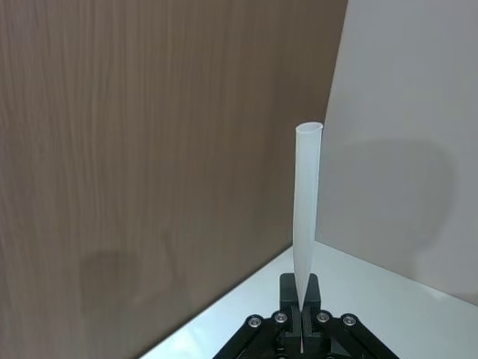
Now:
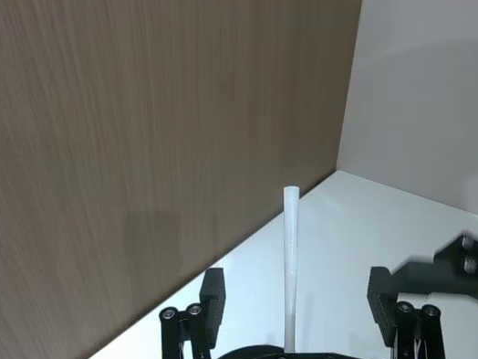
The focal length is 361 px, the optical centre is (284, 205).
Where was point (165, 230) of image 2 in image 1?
[147, 295]
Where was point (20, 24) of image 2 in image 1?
[63, 144]
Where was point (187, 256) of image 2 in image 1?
[163, 317]
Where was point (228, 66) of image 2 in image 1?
[214, 159]
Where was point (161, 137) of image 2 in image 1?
[153, 218]
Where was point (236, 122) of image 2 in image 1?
[216, 202]
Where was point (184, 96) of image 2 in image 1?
[176, 185]
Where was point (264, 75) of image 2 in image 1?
[242, 163]
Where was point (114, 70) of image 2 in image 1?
[124, 170]
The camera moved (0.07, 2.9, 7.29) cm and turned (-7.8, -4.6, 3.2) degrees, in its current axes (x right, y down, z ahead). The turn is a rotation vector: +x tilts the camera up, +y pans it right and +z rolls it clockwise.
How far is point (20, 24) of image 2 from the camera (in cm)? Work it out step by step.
In image 1: (63, 144)
Lens distortion: small
Corrected for the turn = (63, 144) rotated by (7.8, 4.6, -3.2) degrees = (91, 108)
Parallax in y = 108 - 24 = 84 px
Pixels from centre = 108 - 205 = -97 px
Depth = (focal length * move down - pixels from centre * move ahead) / parallax = (361 * 2.9 - (-97) * 7.29) / 84 = (1046.9 - (-707.13)) / 84 = 1754.03 / 84 = 20.9 cm
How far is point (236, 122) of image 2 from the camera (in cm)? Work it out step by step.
In image 1: (216, 202)
Lens distortion: small
Corrected for the turn = (216, 202) rotated by (7.8, 4.6, -3.2) degrees = (244, 156)
Parallax in y = 156 - 122 = 34 px
Pixels from centre = 156 - 205 = -49 px
Depth = (focal length * move down - pixels from centre * move ahead) / parallax = (361 * 2.9 - (-49) * 7.29) / 34 = (1046.9 - (-357.21)) / 34 = 1404.11 / 34 = 41.3 cm
